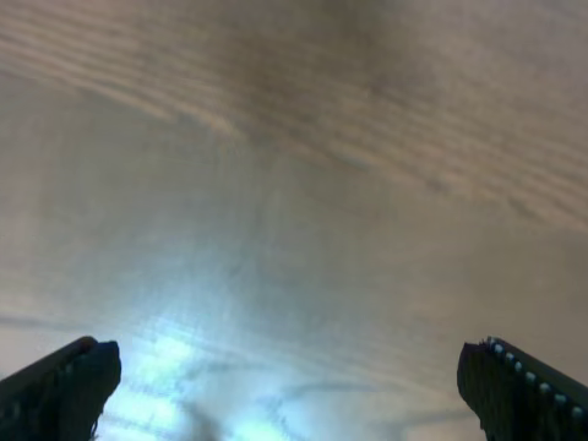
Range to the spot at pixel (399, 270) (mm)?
Roughly 351 millimetres.
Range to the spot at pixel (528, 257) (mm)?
Roughly 365 millimetres.
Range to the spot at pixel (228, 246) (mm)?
Roughly 334 millimetres.
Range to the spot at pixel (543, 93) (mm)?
Roughly 361 millimetres.
